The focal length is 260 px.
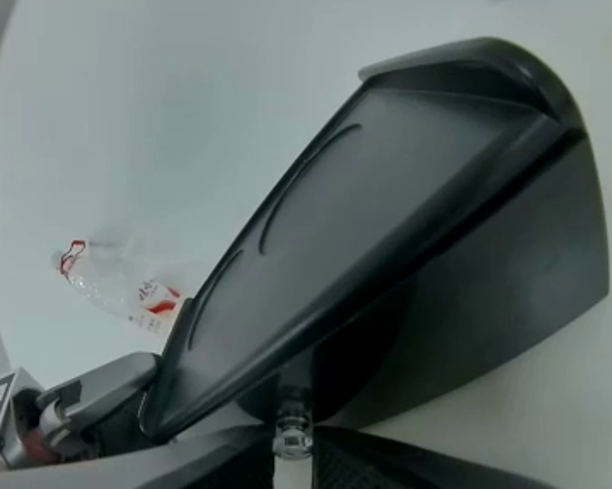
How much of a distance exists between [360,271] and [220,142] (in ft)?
1.11

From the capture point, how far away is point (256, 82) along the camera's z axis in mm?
311

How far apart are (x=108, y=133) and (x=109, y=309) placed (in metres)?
0.31

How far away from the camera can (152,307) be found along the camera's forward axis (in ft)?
1.40

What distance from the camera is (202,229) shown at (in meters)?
0.40

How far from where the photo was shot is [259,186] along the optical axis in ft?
1.24

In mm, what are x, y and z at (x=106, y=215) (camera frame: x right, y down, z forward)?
(-325, -62, 367)

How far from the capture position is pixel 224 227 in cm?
40.5

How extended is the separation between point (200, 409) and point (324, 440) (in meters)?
0.06

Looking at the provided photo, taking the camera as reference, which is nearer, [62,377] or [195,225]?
[195,225]

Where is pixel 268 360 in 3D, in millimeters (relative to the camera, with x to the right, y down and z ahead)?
(-13, 39, 81)

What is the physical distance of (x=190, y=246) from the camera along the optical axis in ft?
1.36

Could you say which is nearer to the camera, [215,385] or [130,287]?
[215,385]

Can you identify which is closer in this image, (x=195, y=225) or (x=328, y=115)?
(x=328, y=115)

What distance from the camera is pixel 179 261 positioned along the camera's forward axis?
16.80 inches

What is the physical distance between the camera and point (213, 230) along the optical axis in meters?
0.41

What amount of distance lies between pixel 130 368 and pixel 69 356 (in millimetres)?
711
